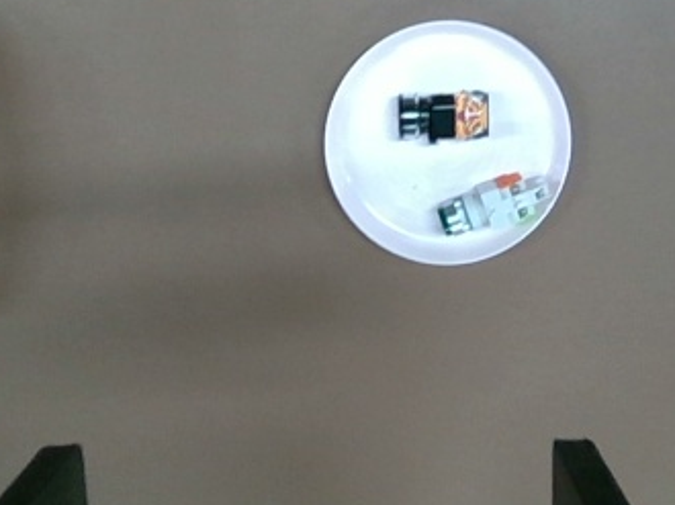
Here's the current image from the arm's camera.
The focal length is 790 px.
Query: Which side would I find the switch on relative to my fingers, left or right?
(A) right
(B) left
Result: (A) right
Query: Compute the distance along the gripper's forward axis from the finger tips to the switch.
(A) 283mm
(B) 430mm
Result: (B) 430mm
Query: How far above or below the gripper's pointing line does the switch sit in the in-hand camera?
(A) down 51mm
(B) up 51mm
Result: (B) up 51mm
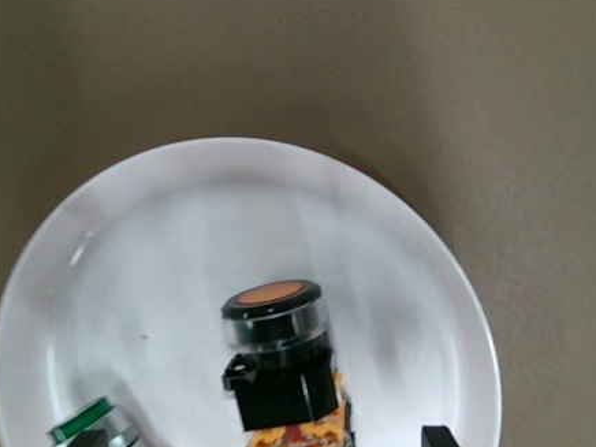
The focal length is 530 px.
Query: Which side would I find the white plate at x=406, y=257 on relative to my fingers, left or right?
(A) left
(B) right
Result: (B) right
Query: Compute the distance along the gripper's forward axis from the finger tips to the orange switch at x=279, y=379. (in millimetres) Roughly is fine.
Result: 9mm
Query: How far above or below the gripper's pointing line does the orange switch at x=279, y=379 sit in the in-hand camera (millimetres)? Roughly is fine.
Result: up 15mm
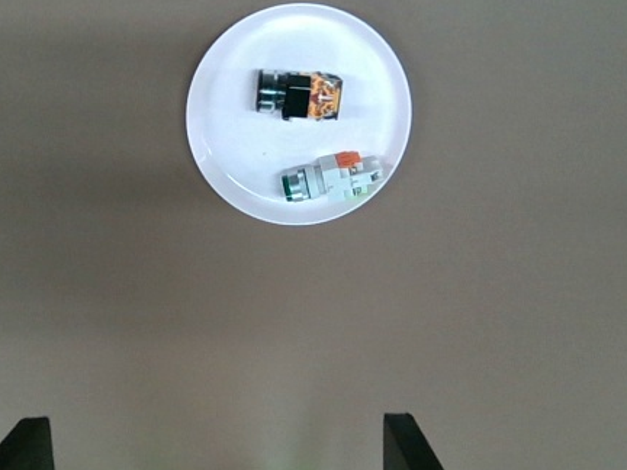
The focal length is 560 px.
Query: Which side would I find the switch at x=298, y=95 on relative to my fingers, left or right?
(A) left
(B) right
Result: (B) right
Query: Compute the distance along the gripper's forward axis from the finger tips to the switch at x=298, y=95.
(A) 294mm
(B) 161mm
Result: (A) 294mm
Query: How far above or below the gripper's pointing line does the plate at x=225, y=141 sit in the in-hand camera?
(A) down 91mm
(B) up 91mm
Result: (B) up 91mm
